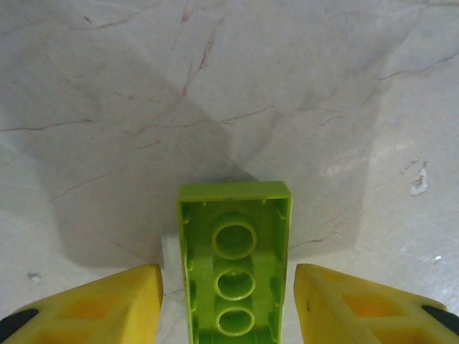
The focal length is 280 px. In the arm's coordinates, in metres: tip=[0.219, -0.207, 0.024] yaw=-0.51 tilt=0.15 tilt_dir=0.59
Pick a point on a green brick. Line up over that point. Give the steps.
Green brick: at (234, 223)
Spot straight below the gripper: (227, 279)
Offset right in the image ~ 0.002 m
Offset up in the image ~ 0.023 m
Image right, in the arm's axes = (cos(yaw), sin(yaw)) = (cos(-0.51), sin(-0.51)) = (0.873, -0.488)
Image up, in the arm's axes = (-sin(yaw), cos(yaw)) = (0.488, 0.873)
Move = offset right * image right + offset up * image up = 0.002 * (0.873, -0.488) + 0.023 * (0.488, 0.873) = (0.013, 0.019) m
Target = tip + move = (0.219, -0.207) + (0.013, 0.019) = (0.232, -0.188) m
Distance to move = sqrt(0.013**2 + 0.019**2) = 0.023 m
Lined up already (within 0.02 m)? 0.023 >= 0.02, so no
